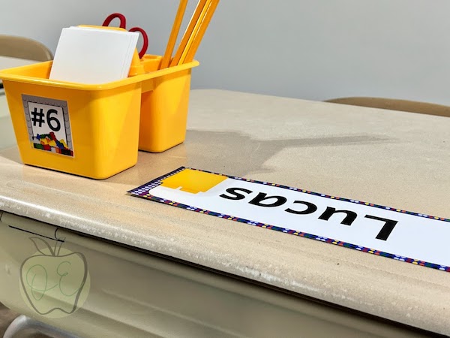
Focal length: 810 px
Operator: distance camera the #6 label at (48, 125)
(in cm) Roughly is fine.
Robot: 82 centimetres
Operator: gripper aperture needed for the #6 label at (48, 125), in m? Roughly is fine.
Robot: 0.05 metres
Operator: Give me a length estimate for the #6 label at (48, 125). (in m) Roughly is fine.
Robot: 0.07 metres
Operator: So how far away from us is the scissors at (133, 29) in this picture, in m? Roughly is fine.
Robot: 0.87 metres
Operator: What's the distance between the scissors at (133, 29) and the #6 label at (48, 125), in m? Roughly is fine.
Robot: 0.14 metres
